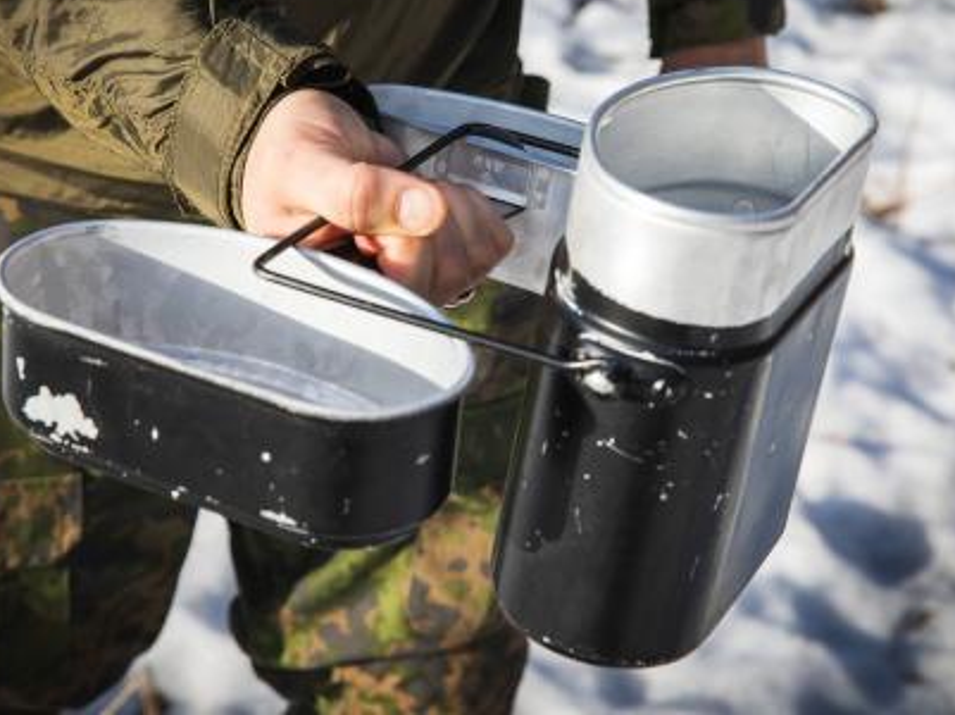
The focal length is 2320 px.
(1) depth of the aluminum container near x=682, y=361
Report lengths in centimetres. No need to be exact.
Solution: Approx. 75 centimetres
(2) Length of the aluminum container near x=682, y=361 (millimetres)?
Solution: Approx. 209 millimetres
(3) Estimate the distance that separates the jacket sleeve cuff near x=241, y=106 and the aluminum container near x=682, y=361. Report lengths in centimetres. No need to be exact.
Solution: Approx. 19 centimetres
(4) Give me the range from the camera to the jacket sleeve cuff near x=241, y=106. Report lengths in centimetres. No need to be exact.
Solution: Approx. 83 centimetres
